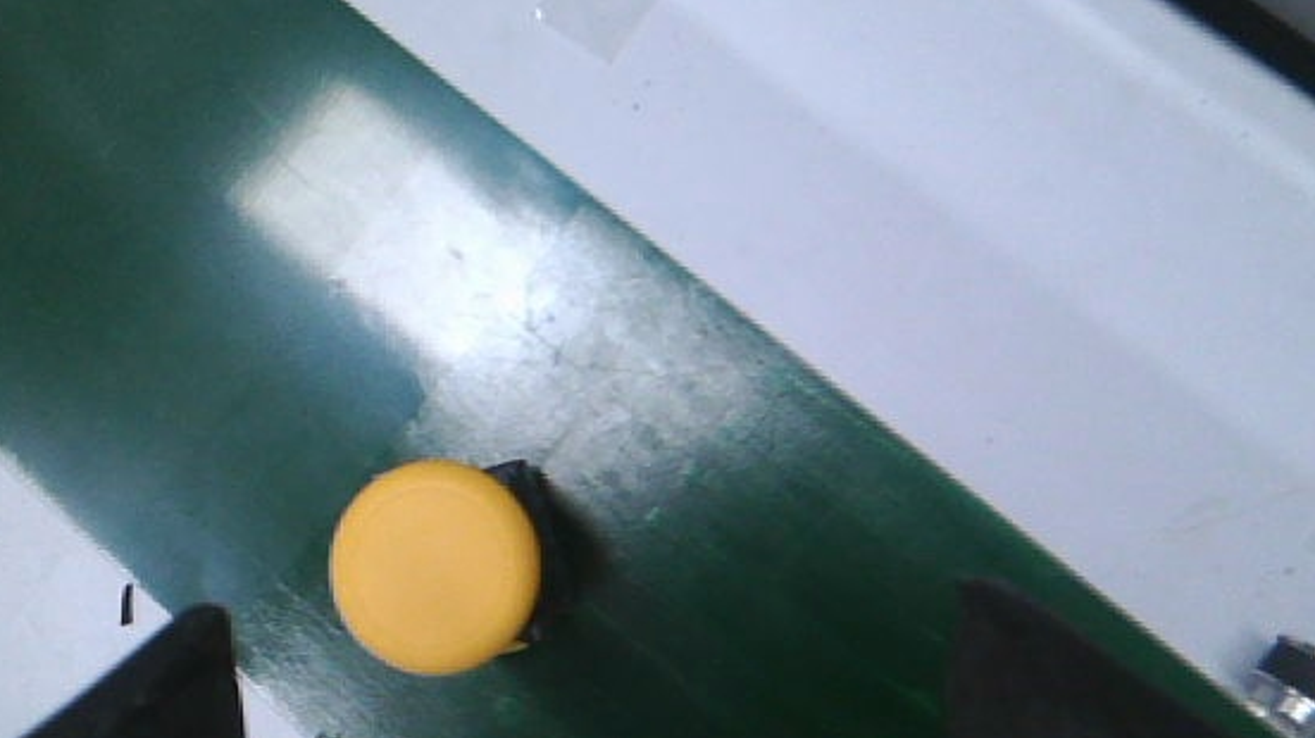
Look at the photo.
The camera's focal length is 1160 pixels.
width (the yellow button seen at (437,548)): 33mm
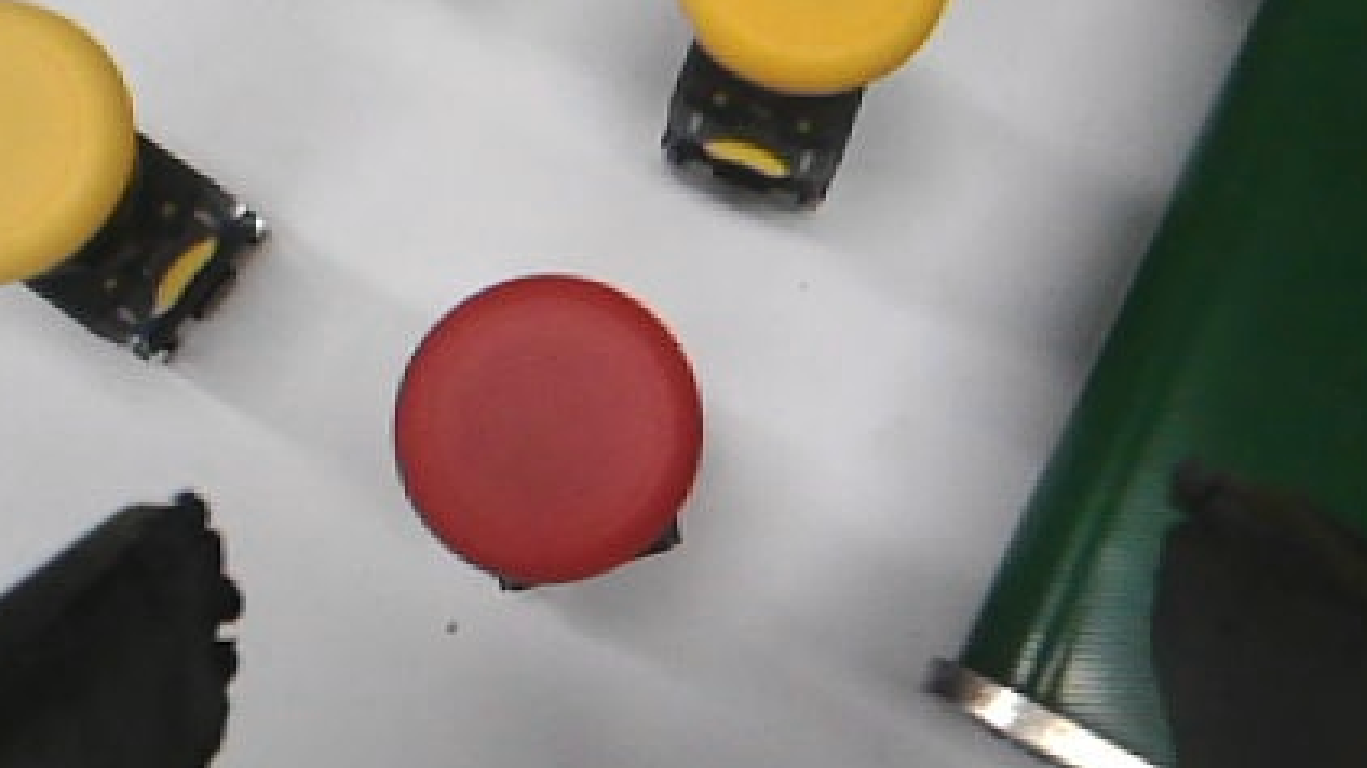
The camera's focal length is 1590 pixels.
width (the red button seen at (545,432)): 38mm
